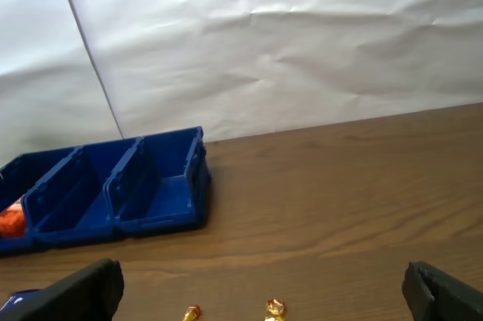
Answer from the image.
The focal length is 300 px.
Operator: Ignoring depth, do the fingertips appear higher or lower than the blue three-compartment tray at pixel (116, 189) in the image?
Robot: lower
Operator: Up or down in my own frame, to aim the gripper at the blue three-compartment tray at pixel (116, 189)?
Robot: down
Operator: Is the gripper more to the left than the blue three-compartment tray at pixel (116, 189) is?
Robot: no
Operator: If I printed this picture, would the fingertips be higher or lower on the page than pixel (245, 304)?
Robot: higher
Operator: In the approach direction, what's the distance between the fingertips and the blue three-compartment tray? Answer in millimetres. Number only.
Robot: 235
